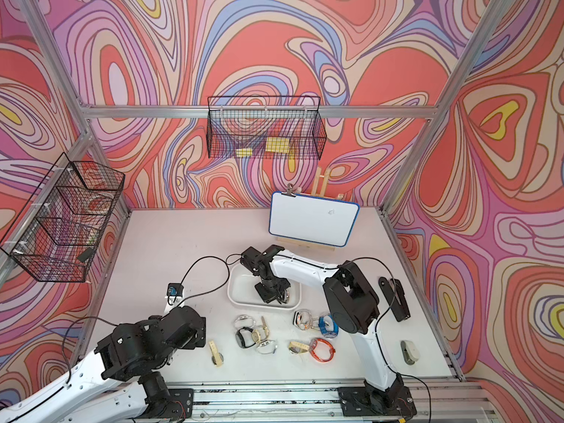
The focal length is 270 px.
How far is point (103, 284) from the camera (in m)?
1.052
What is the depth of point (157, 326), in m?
0.514
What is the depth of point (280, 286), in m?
0.855
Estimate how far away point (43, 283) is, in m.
0.772
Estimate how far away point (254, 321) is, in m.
0.888
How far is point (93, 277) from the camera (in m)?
1.018
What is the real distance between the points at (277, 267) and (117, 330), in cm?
38.5
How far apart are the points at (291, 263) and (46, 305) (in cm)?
70.9
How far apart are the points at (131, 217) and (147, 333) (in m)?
0.815
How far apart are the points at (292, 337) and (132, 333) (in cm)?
55.6
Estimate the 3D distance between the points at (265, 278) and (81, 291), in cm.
63.2
